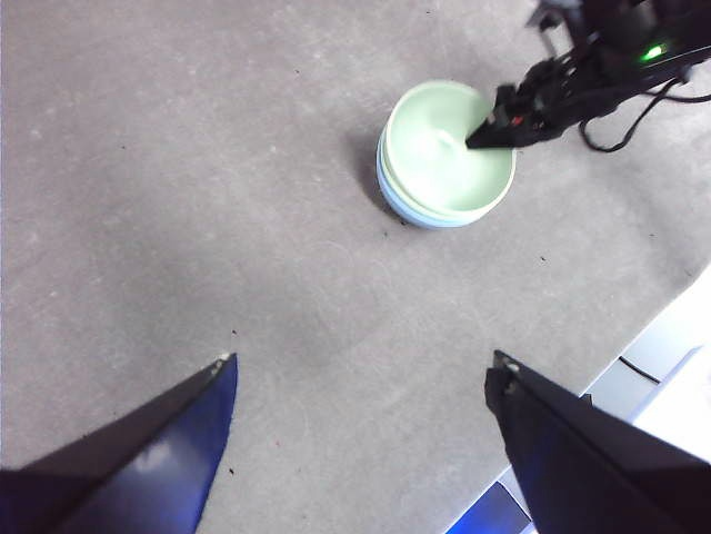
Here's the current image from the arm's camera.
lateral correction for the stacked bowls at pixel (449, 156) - 93 mm to the right.
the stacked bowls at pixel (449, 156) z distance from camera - 546 mm.
